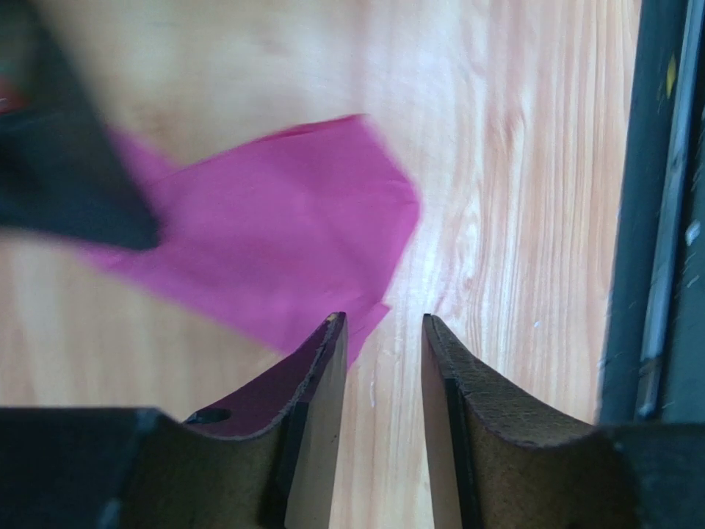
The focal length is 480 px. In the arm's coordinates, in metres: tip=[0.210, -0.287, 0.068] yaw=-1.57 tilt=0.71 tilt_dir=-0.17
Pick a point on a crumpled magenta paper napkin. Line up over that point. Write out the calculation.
Crumpled magenta paper napkin: pixel (274, 242)
Where the gripper would land: (364, 287)
Gap right in the picture ≈ -0.037 m
Gap up in the picture ≈ 0.020 m
Picture right, in the arm's axes = (cos(yaw), sin(yaw)) = (cos(-1.57), sin(-1.57)) = (0.001, -1.000)
Picture up, in the arm's axes = (-sin(yaw), cos(yaw)) = (1.000, 0.001)
Move = gap right × picture right + gap up × picture up = -0.037 × (0.001, -1.000) + 0.020 × (1.000, 0.001) = (0.020, 0.037) m
Goal = tip + move = (0.210, -0.287) + (0.020, 0.037) = (0.230, -0.250) m
Distance to move = √(0.020² + 0.037²) = 0.042 m
Lined up before moving (within 0.02 m)? 0.042 ≥ 0.02, so no
